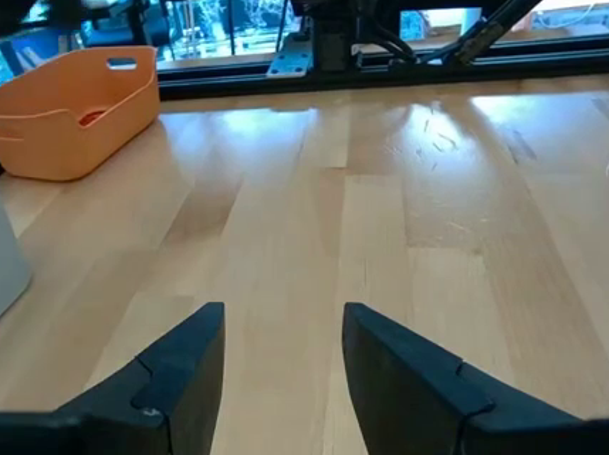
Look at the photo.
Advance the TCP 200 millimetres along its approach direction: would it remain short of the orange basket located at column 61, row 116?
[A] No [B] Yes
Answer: [B]
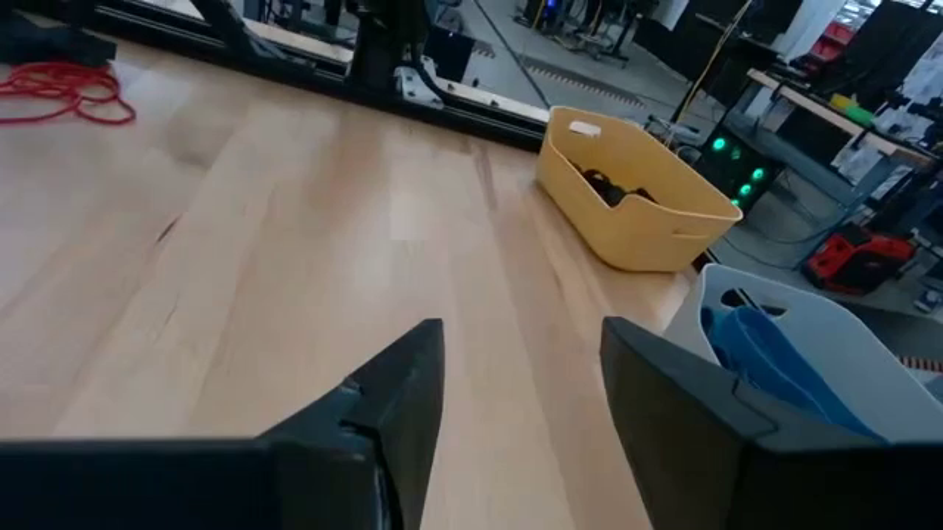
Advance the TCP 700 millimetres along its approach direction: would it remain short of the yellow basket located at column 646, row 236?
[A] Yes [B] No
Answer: [B]
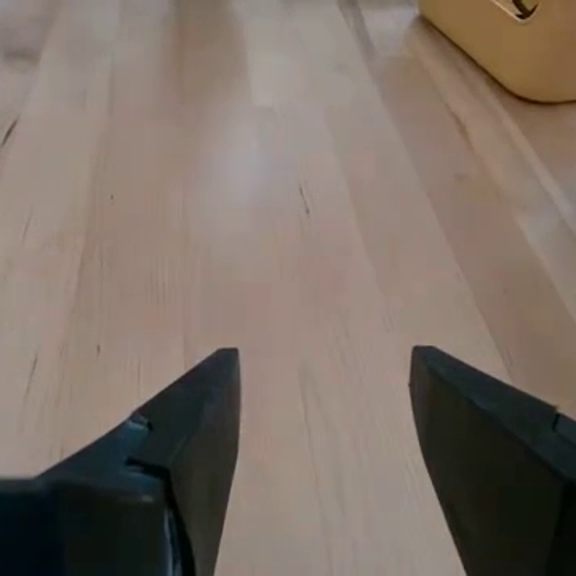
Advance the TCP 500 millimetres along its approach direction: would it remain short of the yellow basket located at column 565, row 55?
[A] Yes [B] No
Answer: [B]
